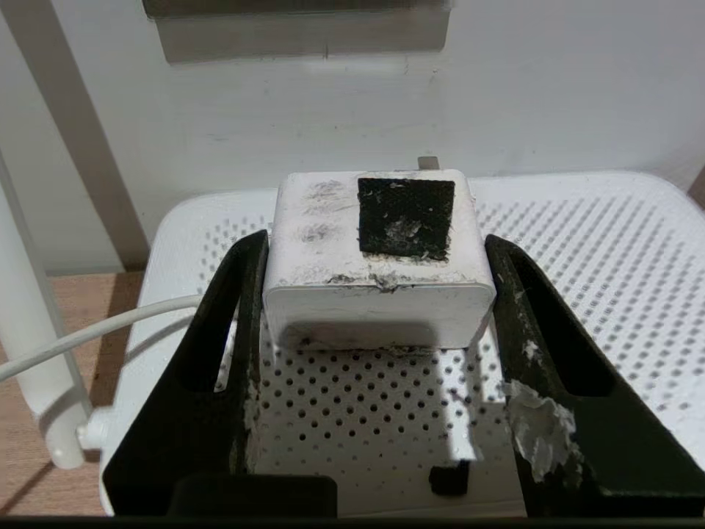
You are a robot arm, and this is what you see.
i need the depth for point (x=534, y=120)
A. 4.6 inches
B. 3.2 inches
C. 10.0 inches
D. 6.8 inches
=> D.
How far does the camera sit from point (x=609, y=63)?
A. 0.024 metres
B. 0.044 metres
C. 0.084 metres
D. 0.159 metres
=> D.
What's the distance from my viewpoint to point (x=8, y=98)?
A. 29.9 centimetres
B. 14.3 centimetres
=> B.
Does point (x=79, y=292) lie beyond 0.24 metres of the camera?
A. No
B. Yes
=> A.
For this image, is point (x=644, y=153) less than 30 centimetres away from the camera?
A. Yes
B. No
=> A.
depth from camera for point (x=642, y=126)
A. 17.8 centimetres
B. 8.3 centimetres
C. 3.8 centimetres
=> A.
